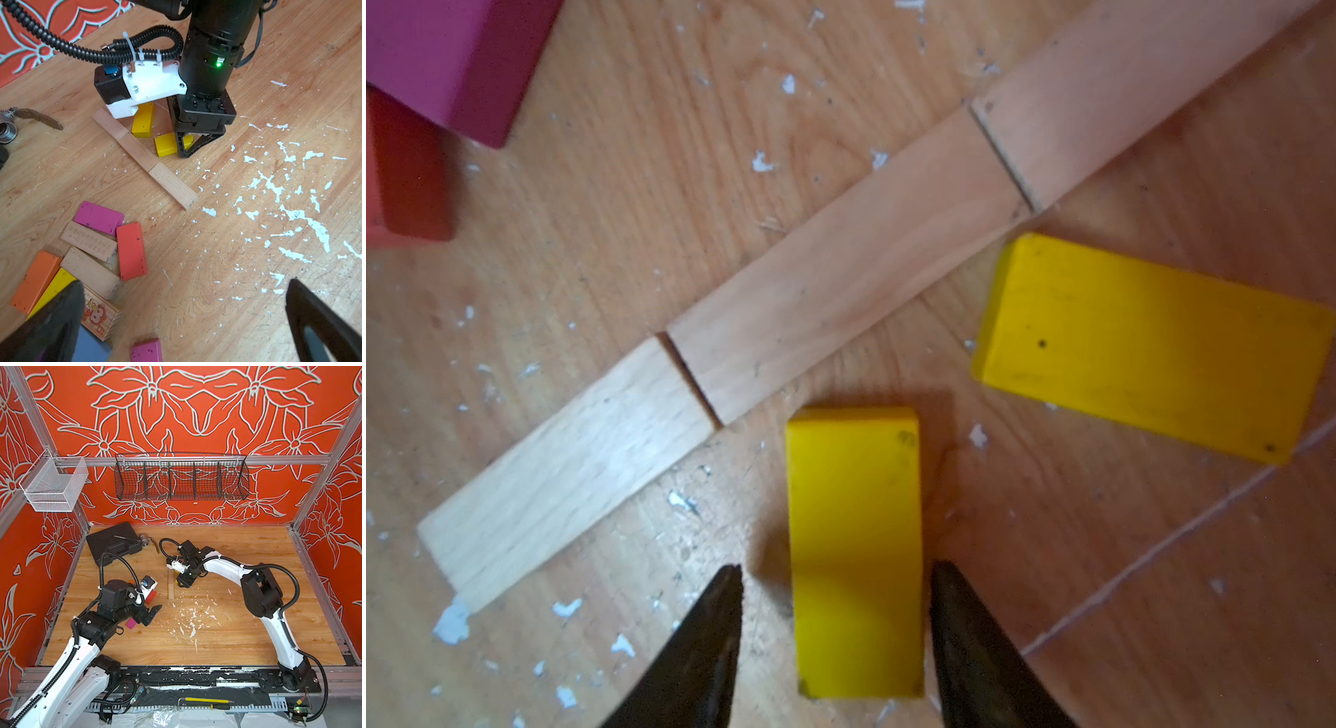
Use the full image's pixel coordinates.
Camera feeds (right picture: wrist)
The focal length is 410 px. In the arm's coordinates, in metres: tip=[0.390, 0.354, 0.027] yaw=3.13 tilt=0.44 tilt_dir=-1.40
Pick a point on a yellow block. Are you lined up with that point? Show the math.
Yellow block: pixel (854, 535)
Going straight down, the gripper lands at: (840, 587)
Offset right in the picture ≈ 0.003 m
Offset up in the picture ≈ 0.015 m
Picture right, in the arm's axes = (cos(yaw), sin(yaw)) = (cos(3.13), sin(3.13)) = (-1.000, 0.012)
Picture up, in the arm's axes = (-sin(yaw), cos(yaw)) = (-0.012, -1.000)
Move = offset right * picture right + offset up * picture up = 0.003 * (-1.000, 0.012) + 0.015 * (-0.012, -1.000) = (-0.003, -0.015) m
Goal = tip + move = (0.390, 0.354) + (-0.003, -0.015) = (0.387, 0.339) m
Distance to move = sqrt((-0.003)^2 + (-0.015)^2) = 0.015 m
Lined up (within 0.02 m)? 0.015 < 0.02, so yes
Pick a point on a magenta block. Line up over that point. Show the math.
Magenta block: pixel (439, 55)
Going straight down, the gripper lands at: (840, 587)
Offset right in the picture ≈ -0.090 m
Offset up in the picture ≈ 0.112 m
Picture right, in the arm's axes = (cos(yaw), sin(yaw)) = (cos(3.13), sin(3.13)) = (-1.000, 0.012)
Picture up, in the arm's axes = (-sin(yaw), cos(yaw)) = (-0.012, -1.000)
Move = offset right * picture right + offset up * picture up = -0.090 * (-1.000, 0.012) + 0.112 * (-0.012, -1.000) = (0.089, -0.113) m
Goal = tip + move = (0.390, 0.354) + (0.089, -0.113) = (0.479, 0.241) m
Distance to move = sqrt(0.089^2 + (-0.113)^2) = 0.144 m
Already lined up (within 0.02 m)? 0.144 >= 0.02, so no
